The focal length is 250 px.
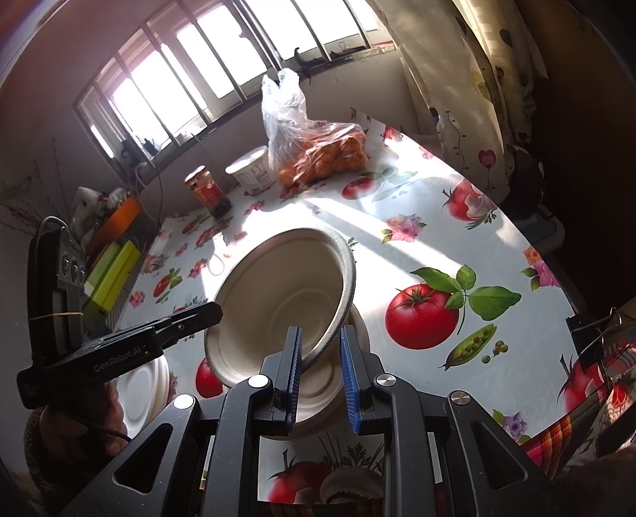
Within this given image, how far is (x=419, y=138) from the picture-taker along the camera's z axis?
64.1cm

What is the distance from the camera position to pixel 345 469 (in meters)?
0.142

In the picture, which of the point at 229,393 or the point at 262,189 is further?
the point at 262,189

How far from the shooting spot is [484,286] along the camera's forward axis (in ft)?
0.620

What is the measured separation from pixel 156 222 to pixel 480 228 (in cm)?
102.1

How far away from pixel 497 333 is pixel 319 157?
0.408m

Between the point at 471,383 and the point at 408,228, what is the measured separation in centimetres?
19.2

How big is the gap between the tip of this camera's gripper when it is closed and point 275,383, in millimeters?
51

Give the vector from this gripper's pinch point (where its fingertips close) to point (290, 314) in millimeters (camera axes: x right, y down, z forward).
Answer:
(-23, 0, 69)

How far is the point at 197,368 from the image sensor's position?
280 millimetres

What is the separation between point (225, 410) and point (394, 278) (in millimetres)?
214

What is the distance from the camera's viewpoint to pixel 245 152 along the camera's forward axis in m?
0.696

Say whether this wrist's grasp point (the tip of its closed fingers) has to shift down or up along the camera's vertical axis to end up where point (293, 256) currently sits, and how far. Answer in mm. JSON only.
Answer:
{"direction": "up", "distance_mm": 48}

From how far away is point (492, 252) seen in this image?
20.3 centimetres

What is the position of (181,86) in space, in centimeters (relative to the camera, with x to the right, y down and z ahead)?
(-43.4, -58.6, 52.2)

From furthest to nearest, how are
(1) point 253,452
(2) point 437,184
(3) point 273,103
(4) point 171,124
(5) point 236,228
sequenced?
(4) point 171,124 → (5) point 236,228 → (3) point 273,103 → (2) point 437,184 → (1) point 253,452

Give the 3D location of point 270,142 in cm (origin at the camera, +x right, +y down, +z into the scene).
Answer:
(-9.9, -27.0, 45.9)

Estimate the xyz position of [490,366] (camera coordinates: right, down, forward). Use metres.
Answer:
(0.135, 0.075, 0.145)

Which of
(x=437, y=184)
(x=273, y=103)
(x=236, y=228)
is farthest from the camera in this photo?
(x=236, y=228)

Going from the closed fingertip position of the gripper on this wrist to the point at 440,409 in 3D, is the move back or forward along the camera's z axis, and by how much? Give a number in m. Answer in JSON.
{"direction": "back", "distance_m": 0.064}

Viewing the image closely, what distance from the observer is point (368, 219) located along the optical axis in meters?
0.324

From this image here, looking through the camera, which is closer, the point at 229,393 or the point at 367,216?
the point at 229,393

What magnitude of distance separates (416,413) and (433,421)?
11mm

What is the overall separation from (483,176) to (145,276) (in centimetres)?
88.6

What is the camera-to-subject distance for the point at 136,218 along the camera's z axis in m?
0.746

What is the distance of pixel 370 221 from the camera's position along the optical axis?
319 millimetres

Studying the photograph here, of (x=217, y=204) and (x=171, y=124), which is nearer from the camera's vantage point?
(x=217, y=204)
